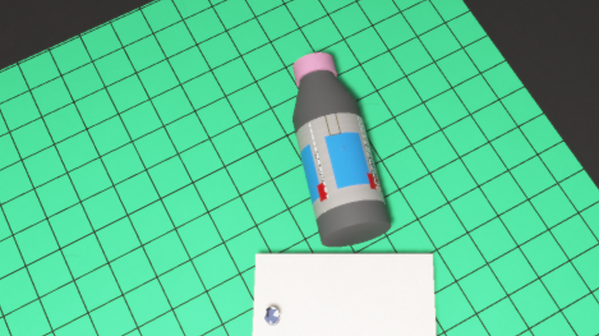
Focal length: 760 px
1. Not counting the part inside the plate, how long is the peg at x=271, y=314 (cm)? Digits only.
1.2
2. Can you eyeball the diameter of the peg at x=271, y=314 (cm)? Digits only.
1.0
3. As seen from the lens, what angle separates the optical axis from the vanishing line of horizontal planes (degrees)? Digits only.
68
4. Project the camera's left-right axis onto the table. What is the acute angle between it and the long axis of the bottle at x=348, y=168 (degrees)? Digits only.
78
